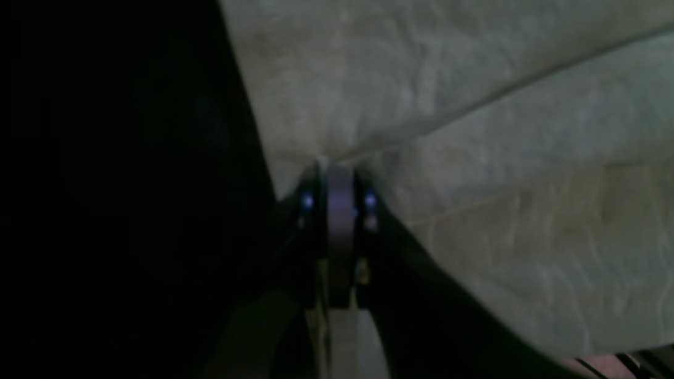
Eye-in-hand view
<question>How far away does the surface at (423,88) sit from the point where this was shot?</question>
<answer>0.115 m</answer>
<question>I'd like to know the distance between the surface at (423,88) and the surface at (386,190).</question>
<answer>0.036 m</answer>
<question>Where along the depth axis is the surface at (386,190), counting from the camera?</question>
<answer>0.120 m</answer>
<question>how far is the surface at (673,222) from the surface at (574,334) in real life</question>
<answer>0.055 m</answer>
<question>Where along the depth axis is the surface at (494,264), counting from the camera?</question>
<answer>0.124 m</answer>
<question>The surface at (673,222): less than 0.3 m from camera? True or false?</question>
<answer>True</answer>
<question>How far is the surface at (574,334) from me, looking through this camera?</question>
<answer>0.128 m</answer>
